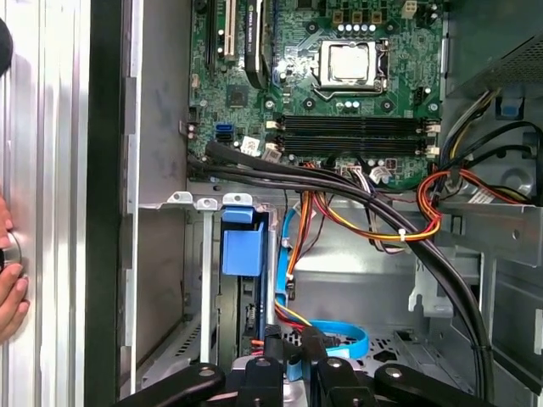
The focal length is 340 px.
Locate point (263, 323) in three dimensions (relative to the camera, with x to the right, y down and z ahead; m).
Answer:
(-0.005, 0.071, 0.205)

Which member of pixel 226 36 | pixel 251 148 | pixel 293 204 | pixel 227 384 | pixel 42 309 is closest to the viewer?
pixel 227 384

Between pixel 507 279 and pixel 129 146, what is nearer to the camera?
pixel 129 146

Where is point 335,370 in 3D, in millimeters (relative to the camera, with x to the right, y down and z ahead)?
(20, 50, 103)

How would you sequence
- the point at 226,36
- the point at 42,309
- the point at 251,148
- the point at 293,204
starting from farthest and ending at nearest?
the point at 42,309 → the point at 226,36 → the point at 293,204 → the point at 251,148

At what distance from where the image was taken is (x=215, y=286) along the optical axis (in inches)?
8.04

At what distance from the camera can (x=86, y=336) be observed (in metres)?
0.186

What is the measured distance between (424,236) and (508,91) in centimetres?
17.8

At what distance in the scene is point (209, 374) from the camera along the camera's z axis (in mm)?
101

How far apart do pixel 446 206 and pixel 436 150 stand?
53mm

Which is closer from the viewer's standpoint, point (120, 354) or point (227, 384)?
point (227, 384)

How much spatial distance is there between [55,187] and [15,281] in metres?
0.112

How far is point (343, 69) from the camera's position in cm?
32.2

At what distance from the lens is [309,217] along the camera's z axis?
0.917 feet

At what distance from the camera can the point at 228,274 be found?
0.642 ft

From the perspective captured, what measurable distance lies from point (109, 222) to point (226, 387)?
0.121 m

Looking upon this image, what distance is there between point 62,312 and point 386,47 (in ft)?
1.455

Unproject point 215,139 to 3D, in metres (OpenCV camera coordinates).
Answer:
(-0.057, -0.068, 0.336)

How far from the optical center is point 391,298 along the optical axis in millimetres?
345

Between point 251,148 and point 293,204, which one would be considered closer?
point 251,148

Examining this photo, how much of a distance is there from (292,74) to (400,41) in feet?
0.358

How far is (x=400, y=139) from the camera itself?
31.9 centimetres

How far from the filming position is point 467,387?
250 millimetres
